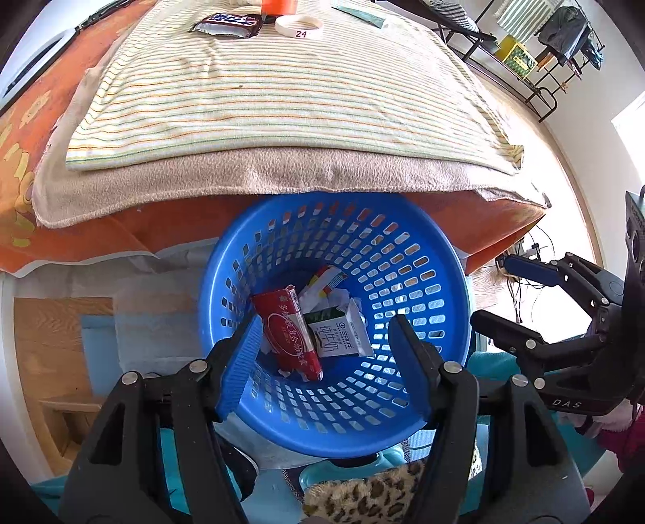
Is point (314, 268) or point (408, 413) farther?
point (314, 268)

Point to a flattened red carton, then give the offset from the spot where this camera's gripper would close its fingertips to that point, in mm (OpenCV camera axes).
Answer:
(288, 336), offset (-51, 86, 218)

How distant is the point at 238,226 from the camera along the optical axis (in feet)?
0.601

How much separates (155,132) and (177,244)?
16.6 cm

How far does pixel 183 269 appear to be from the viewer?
380mm

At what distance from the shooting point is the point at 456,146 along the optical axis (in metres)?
0.208

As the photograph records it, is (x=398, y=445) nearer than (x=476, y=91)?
No

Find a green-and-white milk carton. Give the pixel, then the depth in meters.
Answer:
[338,331], 0.347 meters

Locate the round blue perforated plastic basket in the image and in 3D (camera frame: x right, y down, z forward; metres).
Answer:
(407, 278), at (0.106, 0.030, 0.302)

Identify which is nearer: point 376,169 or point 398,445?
point 376,169

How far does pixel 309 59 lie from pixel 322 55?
0.063 ft

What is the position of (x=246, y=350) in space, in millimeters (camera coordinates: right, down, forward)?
(-32, 40, 96)

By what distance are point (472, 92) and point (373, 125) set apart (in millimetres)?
299

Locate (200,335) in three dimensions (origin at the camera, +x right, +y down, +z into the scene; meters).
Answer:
(-0.087, 0.057, 0.153)

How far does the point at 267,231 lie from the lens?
0.238 m

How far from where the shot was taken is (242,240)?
0.200m

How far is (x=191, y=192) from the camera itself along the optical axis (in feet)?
0.423

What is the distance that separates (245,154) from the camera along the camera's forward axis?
0.140 meters

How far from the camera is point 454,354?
0.211 metres

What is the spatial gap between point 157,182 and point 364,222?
0.219m
